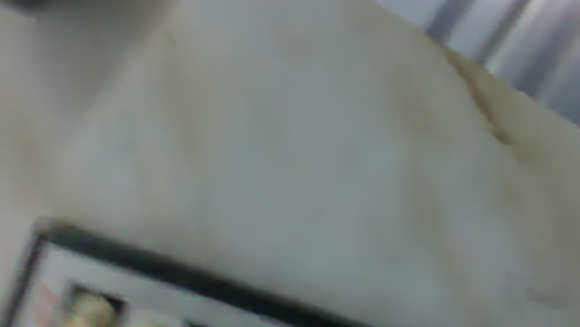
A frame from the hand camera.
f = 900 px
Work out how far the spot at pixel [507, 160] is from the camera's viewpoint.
about 332 millimeters
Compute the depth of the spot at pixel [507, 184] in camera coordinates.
about 332 millimeters
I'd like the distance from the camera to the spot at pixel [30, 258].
about 328 millimeters
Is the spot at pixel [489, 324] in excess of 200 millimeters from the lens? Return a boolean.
true
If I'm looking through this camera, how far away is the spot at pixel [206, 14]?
about 337 millimeters
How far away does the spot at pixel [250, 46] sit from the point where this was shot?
about 336 millimeters
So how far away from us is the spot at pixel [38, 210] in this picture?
about 342 millimeters
